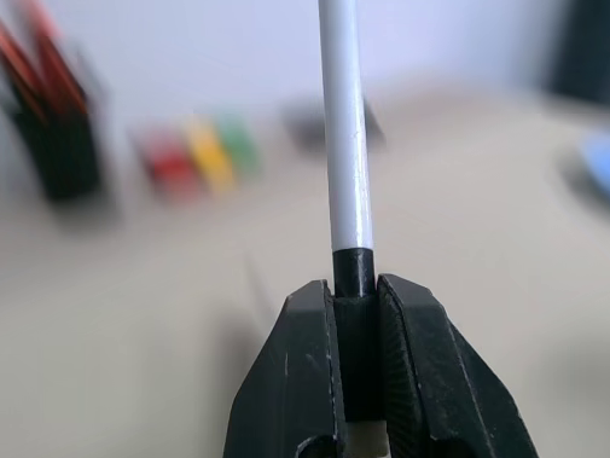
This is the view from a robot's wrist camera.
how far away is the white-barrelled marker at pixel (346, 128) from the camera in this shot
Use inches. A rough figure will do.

Roughly 4 in.

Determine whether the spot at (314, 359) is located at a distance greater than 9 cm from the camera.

No.

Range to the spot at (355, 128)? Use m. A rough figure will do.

Roughly 0.11 m.

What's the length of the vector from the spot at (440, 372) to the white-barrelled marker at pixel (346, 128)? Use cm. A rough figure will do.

Roughly 6 cm.

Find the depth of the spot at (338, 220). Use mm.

Roughly 105 mm.

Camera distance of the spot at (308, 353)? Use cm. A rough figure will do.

Roughly 7 cm.

